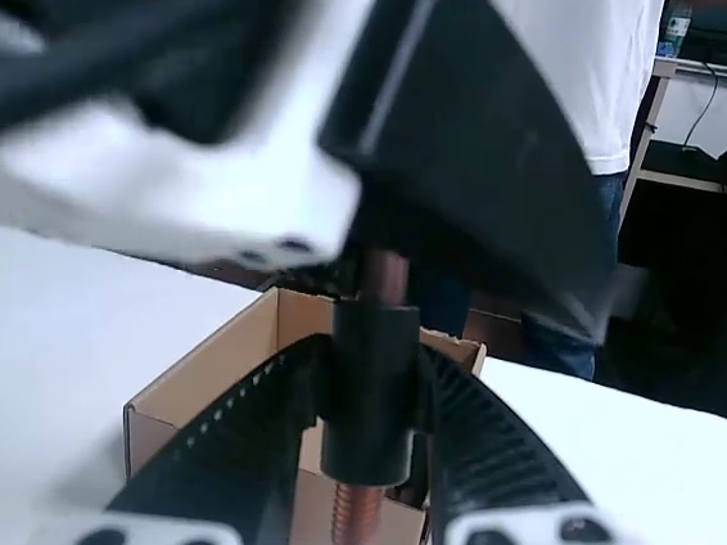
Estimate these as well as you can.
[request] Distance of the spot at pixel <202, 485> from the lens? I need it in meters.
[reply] 0.089 m
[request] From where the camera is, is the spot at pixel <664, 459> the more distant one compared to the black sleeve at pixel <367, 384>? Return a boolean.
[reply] True
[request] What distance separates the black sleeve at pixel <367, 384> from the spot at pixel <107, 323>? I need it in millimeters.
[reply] 370 mm
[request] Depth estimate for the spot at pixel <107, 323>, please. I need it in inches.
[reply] 17.5 in
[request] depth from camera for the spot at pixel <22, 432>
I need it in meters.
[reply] 0.330 m
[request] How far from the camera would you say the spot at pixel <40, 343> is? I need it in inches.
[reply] 16.1 in
